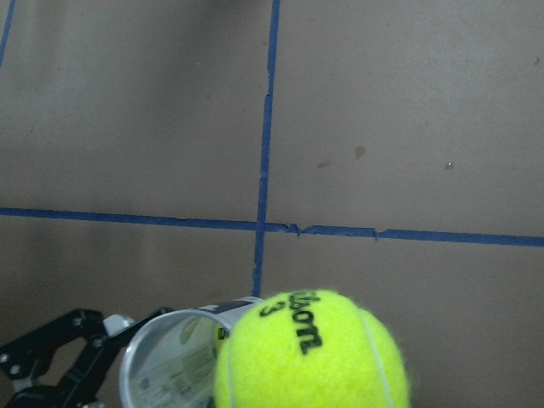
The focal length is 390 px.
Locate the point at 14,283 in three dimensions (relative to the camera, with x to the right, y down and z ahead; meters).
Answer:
(-0.321, 0.101, 0.488)

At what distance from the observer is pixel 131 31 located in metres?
0.531

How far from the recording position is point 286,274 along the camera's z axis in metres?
0.432

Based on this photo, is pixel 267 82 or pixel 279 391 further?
pixel 267 82

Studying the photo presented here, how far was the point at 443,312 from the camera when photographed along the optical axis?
39.8cm

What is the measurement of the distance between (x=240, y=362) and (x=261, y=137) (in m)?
0.357

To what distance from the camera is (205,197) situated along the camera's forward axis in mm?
466

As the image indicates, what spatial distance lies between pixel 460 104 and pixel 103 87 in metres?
0.443

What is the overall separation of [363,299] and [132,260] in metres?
0.270

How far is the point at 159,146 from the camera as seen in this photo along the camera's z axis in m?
0.490

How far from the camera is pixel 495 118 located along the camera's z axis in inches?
16.74

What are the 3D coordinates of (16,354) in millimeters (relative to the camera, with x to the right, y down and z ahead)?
(-156, 92, 237)

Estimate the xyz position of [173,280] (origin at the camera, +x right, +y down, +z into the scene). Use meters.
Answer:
(-0.114, 0.089, 0.453)

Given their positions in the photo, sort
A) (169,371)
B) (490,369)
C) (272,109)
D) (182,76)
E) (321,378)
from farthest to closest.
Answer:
(182,76), (272,109), (490,369), (169,371), (321,378)

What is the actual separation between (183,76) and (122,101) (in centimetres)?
8.6

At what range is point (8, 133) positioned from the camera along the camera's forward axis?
0.534 metres

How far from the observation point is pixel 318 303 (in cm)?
14.7

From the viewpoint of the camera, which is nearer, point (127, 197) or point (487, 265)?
point (487, 265)

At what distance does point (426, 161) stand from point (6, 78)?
0.573 meters

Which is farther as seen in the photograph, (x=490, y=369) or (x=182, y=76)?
(x=182, y=76)

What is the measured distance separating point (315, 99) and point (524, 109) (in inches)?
8.89

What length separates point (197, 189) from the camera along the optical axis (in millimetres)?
470

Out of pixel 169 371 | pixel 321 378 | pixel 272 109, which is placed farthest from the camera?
pixel 272 109
